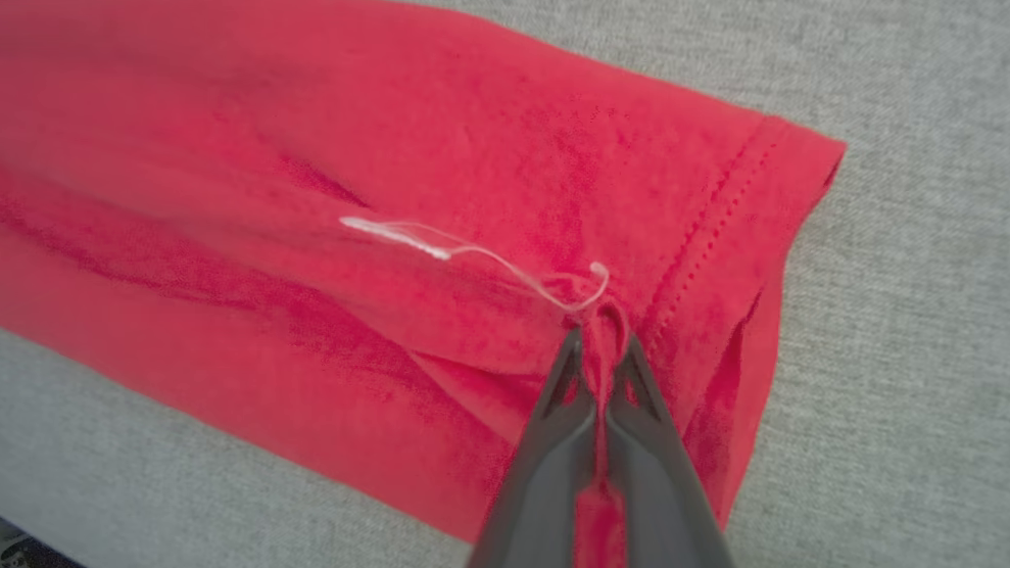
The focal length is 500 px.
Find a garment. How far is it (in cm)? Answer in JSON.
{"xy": [185, 111], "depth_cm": 14.0}
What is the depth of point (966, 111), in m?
0.115
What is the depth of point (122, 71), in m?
0.143
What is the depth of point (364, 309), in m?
0.125
